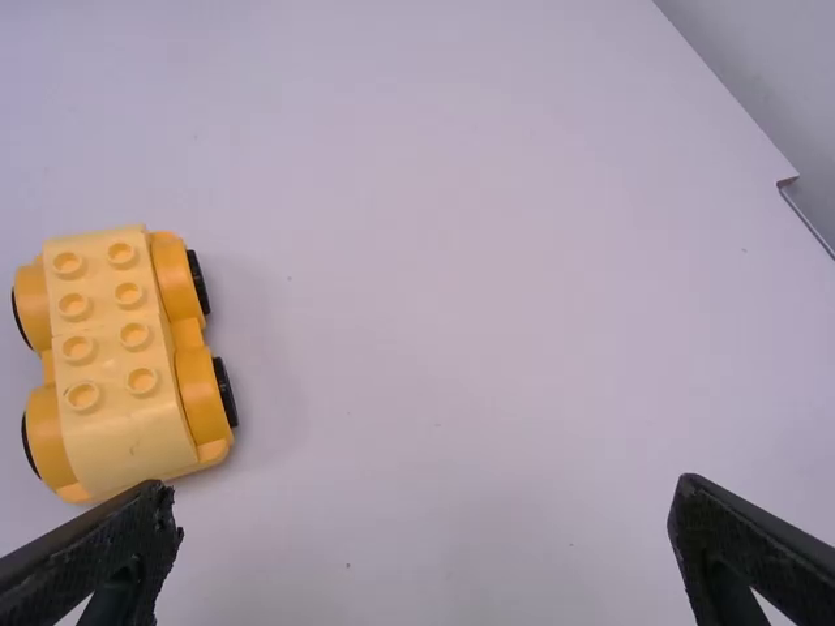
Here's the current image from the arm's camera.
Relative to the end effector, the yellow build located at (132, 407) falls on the left.
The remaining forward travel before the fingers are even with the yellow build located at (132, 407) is 2.1 inches.
